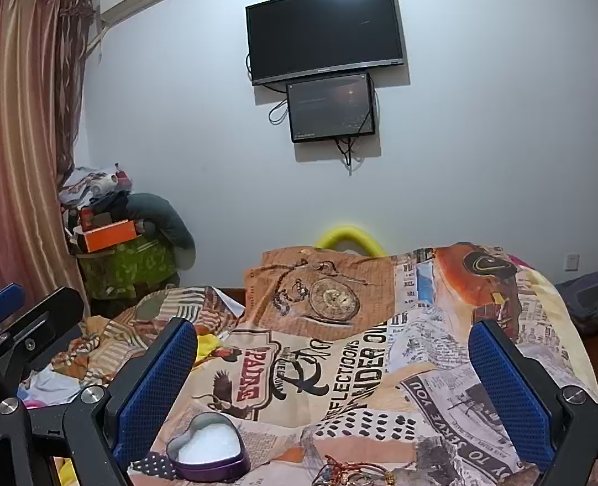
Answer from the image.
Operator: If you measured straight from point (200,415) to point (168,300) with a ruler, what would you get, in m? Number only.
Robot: 0.96
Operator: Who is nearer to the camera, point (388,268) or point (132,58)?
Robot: point (388,268)
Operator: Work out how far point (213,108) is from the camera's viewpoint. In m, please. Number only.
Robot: 1.69
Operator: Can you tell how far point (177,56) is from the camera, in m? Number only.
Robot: 1.66
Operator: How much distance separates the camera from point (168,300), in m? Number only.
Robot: 1.28
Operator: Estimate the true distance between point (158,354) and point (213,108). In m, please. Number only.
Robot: 1.81
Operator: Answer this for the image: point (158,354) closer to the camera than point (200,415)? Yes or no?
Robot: yes
